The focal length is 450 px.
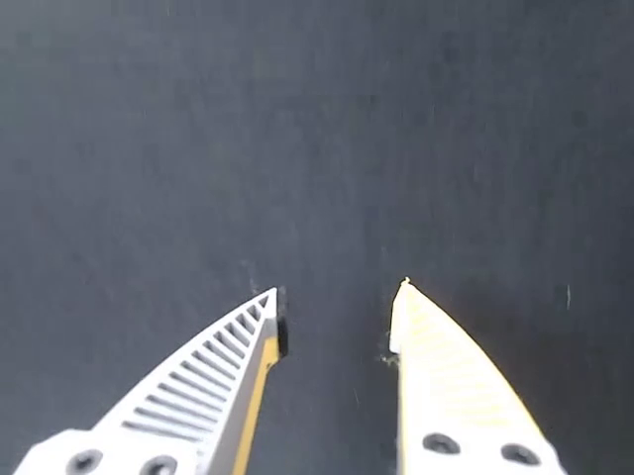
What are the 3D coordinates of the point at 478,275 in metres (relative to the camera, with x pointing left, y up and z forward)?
(-0.067, -0.017, 0.175)

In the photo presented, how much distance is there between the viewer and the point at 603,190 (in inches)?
7.04

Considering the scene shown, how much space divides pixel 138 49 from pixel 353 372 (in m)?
0.207

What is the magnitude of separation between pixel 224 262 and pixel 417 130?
4.11 inches

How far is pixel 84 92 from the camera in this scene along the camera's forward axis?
248 millimetres

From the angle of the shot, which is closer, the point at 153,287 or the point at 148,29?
the point at 153,287

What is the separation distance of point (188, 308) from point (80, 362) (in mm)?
50

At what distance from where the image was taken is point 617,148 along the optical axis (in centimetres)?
18.4

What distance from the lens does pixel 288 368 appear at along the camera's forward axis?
0.572 ft

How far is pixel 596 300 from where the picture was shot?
0.540ft

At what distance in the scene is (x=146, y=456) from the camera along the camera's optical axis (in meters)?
0.071

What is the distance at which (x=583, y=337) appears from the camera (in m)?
0.161

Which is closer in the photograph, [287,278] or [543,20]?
[287,278]

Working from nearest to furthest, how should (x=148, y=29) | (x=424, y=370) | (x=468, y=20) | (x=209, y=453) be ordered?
1. (x=209, y=453)
2. (x=424, y=370)
3. (x=468, y=20)
4. (x=148, y=29)

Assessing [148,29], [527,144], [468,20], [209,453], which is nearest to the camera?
[209,453]

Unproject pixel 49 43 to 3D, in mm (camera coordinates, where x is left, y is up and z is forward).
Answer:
(153, 113, 268)

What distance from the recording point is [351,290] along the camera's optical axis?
18.1cm

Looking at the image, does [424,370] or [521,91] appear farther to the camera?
[521,91]

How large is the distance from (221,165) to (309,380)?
0.107m

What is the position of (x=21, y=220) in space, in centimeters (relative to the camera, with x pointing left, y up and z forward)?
(14.0, 0.6, 22.3)

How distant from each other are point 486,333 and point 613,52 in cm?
14.1

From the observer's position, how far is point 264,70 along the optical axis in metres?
0.230

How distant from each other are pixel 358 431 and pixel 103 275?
128 millimetres
